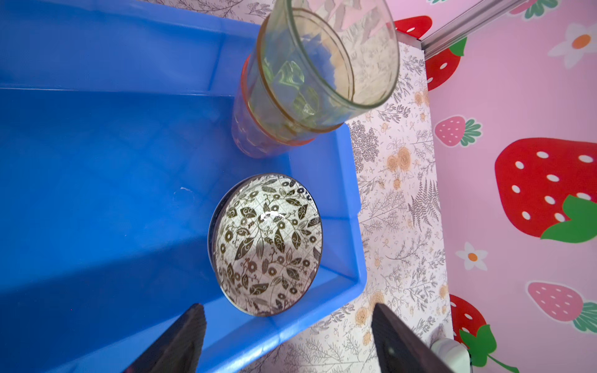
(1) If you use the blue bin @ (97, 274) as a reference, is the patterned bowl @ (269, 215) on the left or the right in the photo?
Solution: Right
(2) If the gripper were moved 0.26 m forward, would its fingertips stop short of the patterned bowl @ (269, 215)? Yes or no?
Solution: No
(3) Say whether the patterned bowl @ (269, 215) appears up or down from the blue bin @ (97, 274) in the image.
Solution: Up
